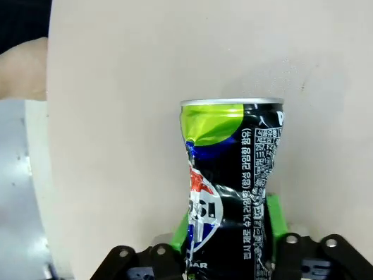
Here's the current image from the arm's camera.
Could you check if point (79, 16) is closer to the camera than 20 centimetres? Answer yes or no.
Yes
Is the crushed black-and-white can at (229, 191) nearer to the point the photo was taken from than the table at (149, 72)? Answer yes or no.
Yes
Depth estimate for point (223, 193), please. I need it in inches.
4.0 inches
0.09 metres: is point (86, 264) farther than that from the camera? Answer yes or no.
Yes
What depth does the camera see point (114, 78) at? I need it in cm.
15.7 centimetres
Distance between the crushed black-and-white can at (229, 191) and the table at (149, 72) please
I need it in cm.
9.0 centimetres
